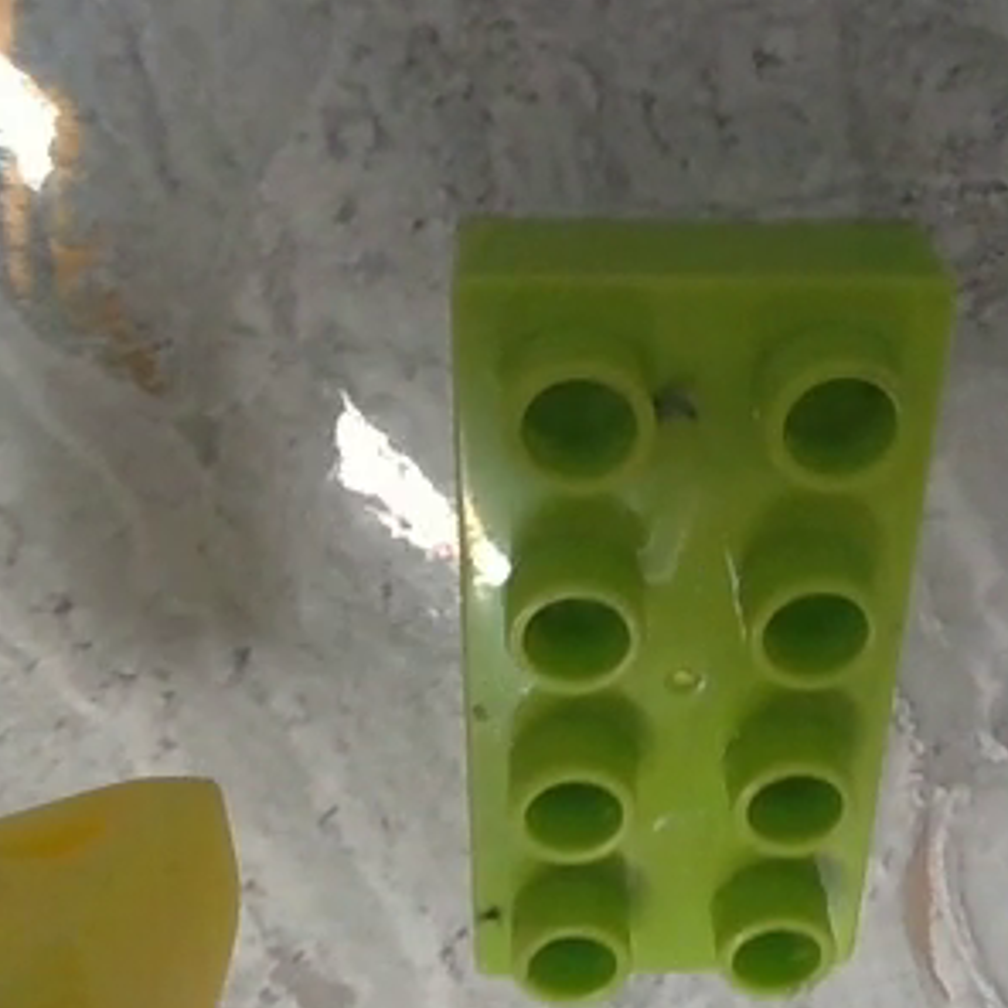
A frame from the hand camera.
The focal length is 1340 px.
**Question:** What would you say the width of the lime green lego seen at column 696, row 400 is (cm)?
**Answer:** 3.1 cm or so.

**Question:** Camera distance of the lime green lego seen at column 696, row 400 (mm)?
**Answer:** Close to 86 mm.

